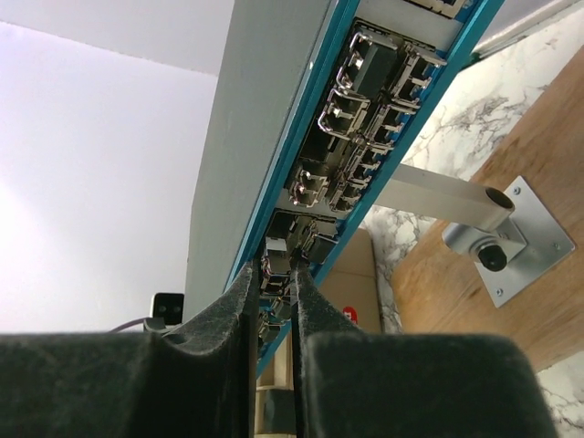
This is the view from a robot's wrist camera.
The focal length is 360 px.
Which side of the jaws is the metal stand at 507,232 on in the picture, left or right?
Options: right | left
=> right
camera fixed. does the silver bracket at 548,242 move left or right to get centred horizontally?
Options: right | left
=> left
